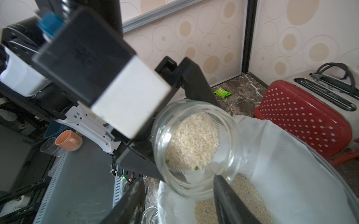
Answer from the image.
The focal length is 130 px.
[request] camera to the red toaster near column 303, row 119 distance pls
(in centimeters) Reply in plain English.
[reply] Relative to the camera, the red toaster near column 303, row 119 sits at a depth of 36.9 centimetres.
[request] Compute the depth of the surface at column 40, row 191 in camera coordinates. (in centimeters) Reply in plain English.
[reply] From the lens, the surface at column 40, row 191 is about 62.5 centimetres away.
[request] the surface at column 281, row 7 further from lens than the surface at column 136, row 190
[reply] Yes.
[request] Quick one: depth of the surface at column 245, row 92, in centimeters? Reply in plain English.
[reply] Seen from the camera, the surface at column 245, row 92 lies at a depth of 67.6 centimetres.
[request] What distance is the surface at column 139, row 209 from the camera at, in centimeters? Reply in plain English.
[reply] The camera is separated from the surface at column 139, row 209 by 8.4 centimetres.
